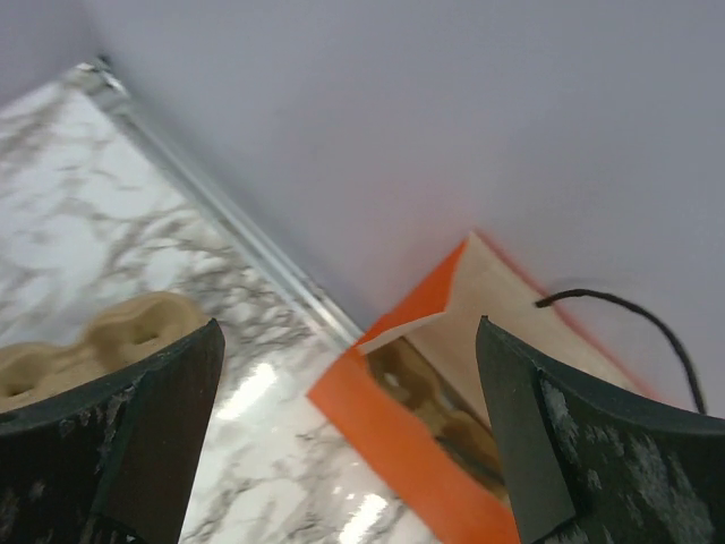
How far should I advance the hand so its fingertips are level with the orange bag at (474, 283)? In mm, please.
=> About 106 millimetres along the axis.
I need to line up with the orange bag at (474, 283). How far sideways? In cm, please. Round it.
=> That's 8 centimetres right.
